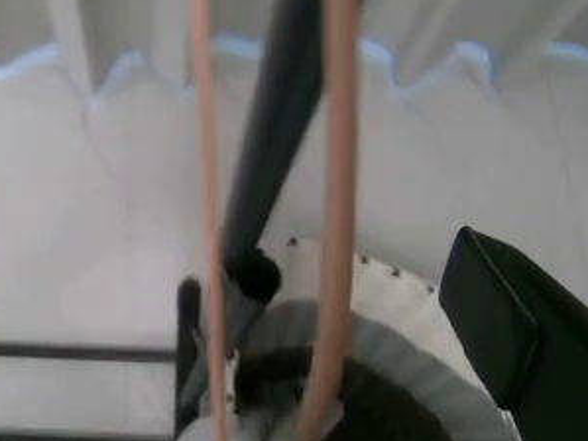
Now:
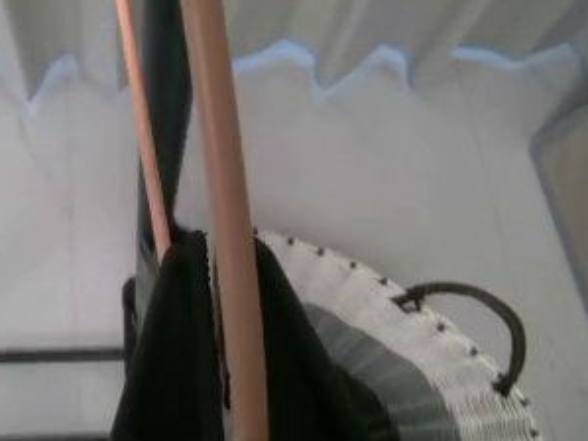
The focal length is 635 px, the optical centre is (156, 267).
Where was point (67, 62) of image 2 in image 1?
[134, 58]
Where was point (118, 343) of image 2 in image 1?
[171, 346]
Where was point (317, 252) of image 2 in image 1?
[392, 273]
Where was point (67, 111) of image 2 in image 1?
[131, 104]
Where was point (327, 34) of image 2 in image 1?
[406, 34]
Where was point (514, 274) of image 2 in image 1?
out of view
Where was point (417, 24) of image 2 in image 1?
[505, 26]
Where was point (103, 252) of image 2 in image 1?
[159, 251]
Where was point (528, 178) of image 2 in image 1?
out of view
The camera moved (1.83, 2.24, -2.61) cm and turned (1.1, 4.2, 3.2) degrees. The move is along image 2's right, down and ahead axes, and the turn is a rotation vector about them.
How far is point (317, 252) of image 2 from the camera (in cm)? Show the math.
In image 1: (392, 273)
Lens distortion: small
Without the rotation = (392, 273) rotated by (-1.1, -4.2, -3.2) degrees = (341, 273)
Disparity in x = 341 − 317 = 24 px
Pixels from centre = 341 − 156 = 185 px
Depth = (focal length × move right − pixels from centre × move ahead) / disparity = (635 × 1.83 − 185 × (-2.61)) / 24 = (1162.05 − (-482.85)) / 24 = 1644.9 / 24 = 68.5 cm
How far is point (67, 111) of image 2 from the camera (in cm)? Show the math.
In image 1: (131, 104)
Lens distortion: small
Without the rotation = (131, 104) rotated by (-1.1, -4.2, -3.2) degrees = (76, 119)
Disparity in x = 76 − 67 = 9 px, too small to triangulate
Depth by eye ≈ 122.0 cm
